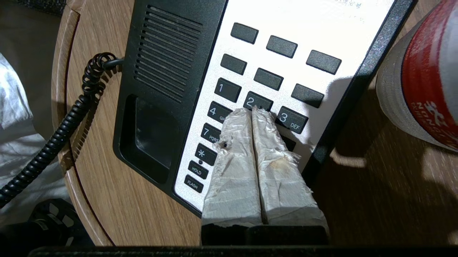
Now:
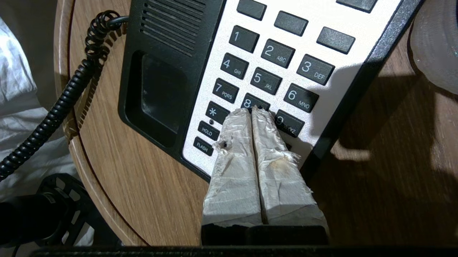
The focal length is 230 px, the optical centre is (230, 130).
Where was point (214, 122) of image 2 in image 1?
[202, 162]
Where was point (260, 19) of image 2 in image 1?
[241, 74]
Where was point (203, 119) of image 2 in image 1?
[193, 159]
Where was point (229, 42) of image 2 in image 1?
[215, 92]
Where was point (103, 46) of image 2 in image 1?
[99, 82]
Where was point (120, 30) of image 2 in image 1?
[115, 69]
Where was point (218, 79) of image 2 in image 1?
[205, 124]
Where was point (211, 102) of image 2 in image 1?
[199, 144]
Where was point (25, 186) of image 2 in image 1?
[18, 213]
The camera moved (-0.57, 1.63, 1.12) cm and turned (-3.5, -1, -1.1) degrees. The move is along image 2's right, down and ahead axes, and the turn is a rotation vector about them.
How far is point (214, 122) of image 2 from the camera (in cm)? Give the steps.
Same point in image 1: (202, 162)
Lens distortion: small
With the camera's turn undone = (202, 162) rotated by (3.5, 1, 1.1) degrees = (206, 147)
Shift in y = 147 - 122 = 25 px
Pixels from centre = 147 - 130 = 17 px
Depth = (focal length * move down - pixels from centre * move ahead) / shift = (230 * 1.63 - 17 * 1.12) / 25 = (374.9 - 19.04) / 25 = 355.86 / 25 = 14.2 cm
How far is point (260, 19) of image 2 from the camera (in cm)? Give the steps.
Same point in image 1: (241, 74)
Lens distortion: small
With the camera's turn undone = (241, 74) rotated by (3.5, 1, 1.1) degrees = (246, 59)
Shift in y = 59 - 19 = 40 px
Pixels from centre = 59 - 130 = -71 px
Depth = (focal length * move down - pixels from centre * move ahead) / shift = (230 * 1.63 - (-71) * 1.12) / 40 = (374.9 - (-79.52)) / 40 = 454.42 / 40 = 11.4 cm
